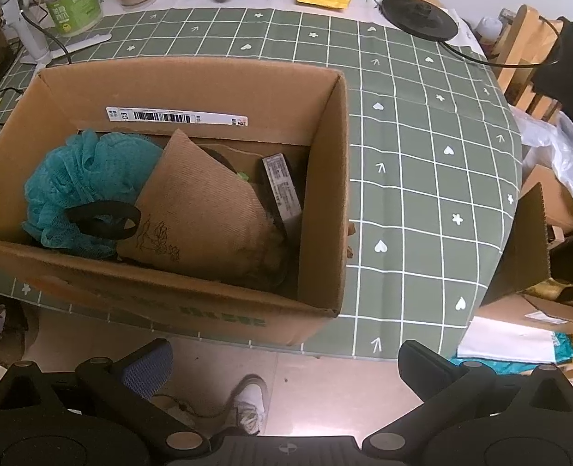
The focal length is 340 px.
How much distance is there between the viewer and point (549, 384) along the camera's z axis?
6.8cm

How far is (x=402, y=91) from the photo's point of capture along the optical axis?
44.2 centimetres

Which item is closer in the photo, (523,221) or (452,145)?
(452,145)

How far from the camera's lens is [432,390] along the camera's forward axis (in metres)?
0.097

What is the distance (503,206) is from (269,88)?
0.331m

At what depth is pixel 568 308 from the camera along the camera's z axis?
434 mm

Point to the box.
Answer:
(321, 178)

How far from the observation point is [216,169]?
0.253 metres

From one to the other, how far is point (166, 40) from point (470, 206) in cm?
50.5

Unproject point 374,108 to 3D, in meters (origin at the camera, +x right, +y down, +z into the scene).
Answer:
(0.115, -0.164, 0.424)

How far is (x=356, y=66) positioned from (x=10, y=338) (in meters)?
1.214

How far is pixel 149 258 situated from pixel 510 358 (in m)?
0.722

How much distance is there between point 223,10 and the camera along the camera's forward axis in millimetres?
509

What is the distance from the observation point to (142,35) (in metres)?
0.479

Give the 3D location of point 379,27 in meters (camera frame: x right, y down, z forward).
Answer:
(0.159, -0.359, 0.511)

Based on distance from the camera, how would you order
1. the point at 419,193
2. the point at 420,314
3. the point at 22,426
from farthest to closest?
1. the point at 419,193
2. the point at 420,314
3. the point at 22,426

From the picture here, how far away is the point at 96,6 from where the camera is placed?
0.476m

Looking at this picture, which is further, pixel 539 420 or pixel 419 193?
pixel 419 193
